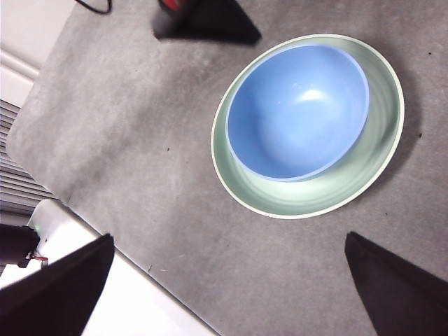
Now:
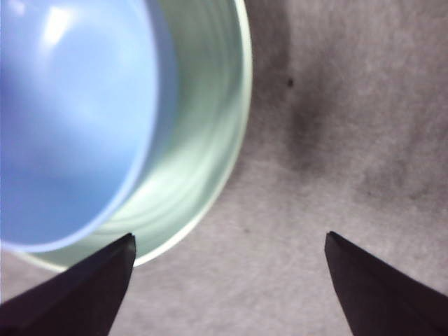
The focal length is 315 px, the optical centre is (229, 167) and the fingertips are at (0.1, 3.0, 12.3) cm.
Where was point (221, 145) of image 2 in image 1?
[373, 166]
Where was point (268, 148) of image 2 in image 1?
[404, 167]
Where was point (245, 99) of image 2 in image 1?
[396, 141]
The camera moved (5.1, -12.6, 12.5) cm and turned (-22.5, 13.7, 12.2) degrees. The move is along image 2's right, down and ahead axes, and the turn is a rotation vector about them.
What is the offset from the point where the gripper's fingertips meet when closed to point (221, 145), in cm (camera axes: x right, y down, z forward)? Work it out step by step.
In image 1: (373, 166)
Lens distortion: small
Corrected for the turn = (373, 166) rotated by (22.5, -13.7, -12.2) degrees = (282, 17)
Disparity in y = 17 - 145 = -128 px
Pixels from centre = 17 - 167 = -150 px
Depth = (focal length × move down - pixels from centre × move ahead) / disparity = (315 × (-12.6) - (-150) × 12.5) / (-128) = (-3969 - (-1875)) / (-128) = -2094 / (-128) = 16.4 cm
Right of the camera = (x - centre x) × depth / focal length = (221 - 229) × 16.4 / 315 = -0.4 cm
Down from the camera = (y - centre y) × depth / focal length = (145 - 167) × 16.4 / 315 = -1.1 cm
Offset = (right, down, depth) - fingertips = (-0.4, -1.1, 16.4) - (0.1, 3.0, 12.3) = (-0.5, -4.1, 4.1) cm
Between the fingers? no
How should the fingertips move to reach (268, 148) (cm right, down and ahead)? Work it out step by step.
In image 1: (404, 167)
Lens distortion: small
Corrected for the turn = (404, 167) rotated by (22.5, -13.7, -12.2) degrees = (310, 13)
Disparity in y = 13 - 148 = -135 px
Pixels from centre = 13 - 167 = -154 px
Depth = (focal length × move down - pixels from centre × move ahead) / disparity = (315 × (-12.6) - (-154) × 12.5) / (-135) = (-3969 - (-1925)) / (-135) = -2044 / (-135) = 15.1 cm
Right of the camera = (x - centre x) × depth / focal length = (268 - 229) × 15.1 / 315 = 1.9 cm
Down from the camera = (y - centre y) × depth / focal length = (148 - 167) × 15.1 / 315 = -0.9 cm
Offset = (right, down, depth) - fingertips = (1.9, -0.9, 15.1) - (0.1, 3.0, 12.3) = (1.8, -3.9, 2.8) cm
Between the fingers? no
